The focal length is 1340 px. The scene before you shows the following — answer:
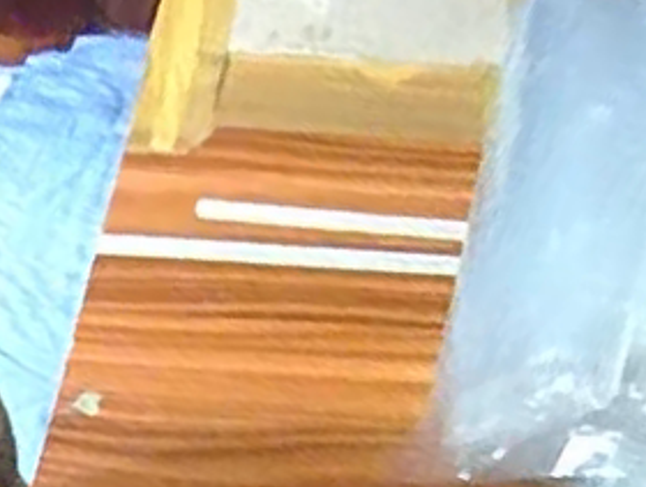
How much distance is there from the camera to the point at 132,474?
22.41 inches

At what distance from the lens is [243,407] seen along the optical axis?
59.2cm

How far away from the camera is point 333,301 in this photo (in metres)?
0.632

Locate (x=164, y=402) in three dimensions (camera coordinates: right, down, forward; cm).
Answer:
(-6.9, 7.0, 59.0)

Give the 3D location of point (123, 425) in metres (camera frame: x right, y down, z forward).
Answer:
(-0.086, 0.079, 0.581)

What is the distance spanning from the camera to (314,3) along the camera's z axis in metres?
0.759

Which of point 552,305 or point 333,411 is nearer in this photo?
point 552,305

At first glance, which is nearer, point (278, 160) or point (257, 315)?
point (257, 315)

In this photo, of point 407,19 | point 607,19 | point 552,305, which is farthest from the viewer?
point 407,19

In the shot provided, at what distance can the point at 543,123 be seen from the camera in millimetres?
653

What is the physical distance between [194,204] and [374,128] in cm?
10.6

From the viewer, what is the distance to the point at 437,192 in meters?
0.676

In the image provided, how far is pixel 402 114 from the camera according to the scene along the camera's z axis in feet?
2.325

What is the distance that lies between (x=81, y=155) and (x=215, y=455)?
0.582 metres

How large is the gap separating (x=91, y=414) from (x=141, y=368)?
3.4 cm

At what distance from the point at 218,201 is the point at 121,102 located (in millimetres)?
525

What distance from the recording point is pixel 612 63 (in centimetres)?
63.2

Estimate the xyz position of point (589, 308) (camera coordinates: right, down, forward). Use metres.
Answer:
(0.104, 0.025, 0.517)

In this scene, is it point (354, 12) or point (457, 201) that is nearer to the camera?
point (457, 201)

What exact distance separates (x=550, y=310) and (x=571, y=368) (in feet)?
0.148

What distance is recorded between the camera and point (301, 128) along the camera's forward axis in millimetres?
708

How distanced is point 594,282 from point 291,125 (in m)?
0.229

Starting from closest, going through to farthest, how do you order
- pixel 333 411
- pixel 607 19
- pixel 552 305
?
pixel 552 305
pixel 333 411
pixel 607 19
